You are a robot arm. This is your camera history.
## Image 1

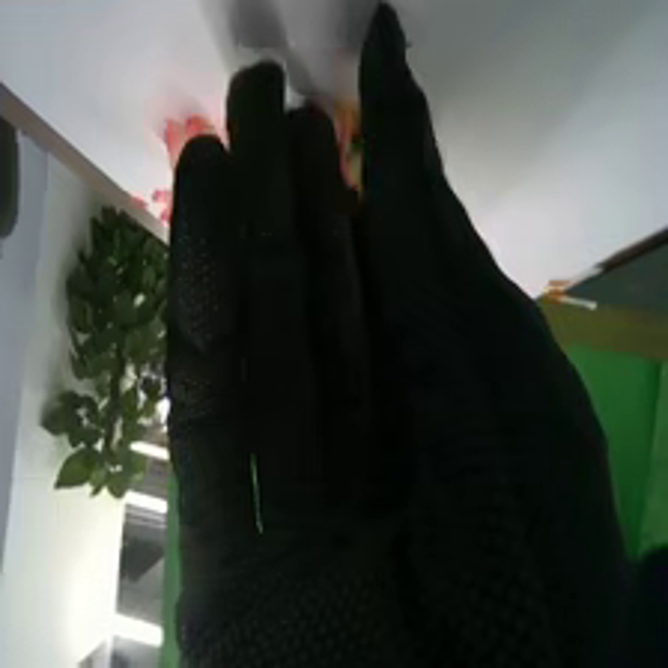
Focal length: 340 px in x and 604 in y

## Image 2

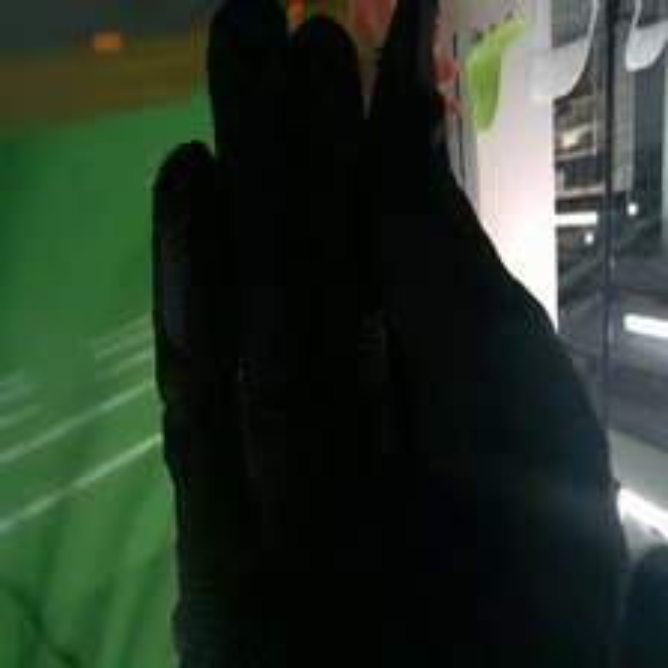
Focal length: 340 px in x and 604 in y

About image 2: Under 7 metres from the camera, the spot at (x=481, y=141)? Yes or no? Yes.
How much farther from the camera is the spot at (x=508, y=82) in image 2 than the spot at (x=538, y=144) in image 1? 2.69 metres.
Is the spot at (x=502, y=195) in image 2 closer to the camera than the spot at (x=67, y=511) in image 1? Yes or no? No.
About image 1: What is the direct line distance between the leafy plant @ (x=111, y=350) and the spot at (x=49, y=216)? 0.67 metres.
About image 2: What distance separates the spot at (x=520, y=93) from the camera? 2.80 metres.
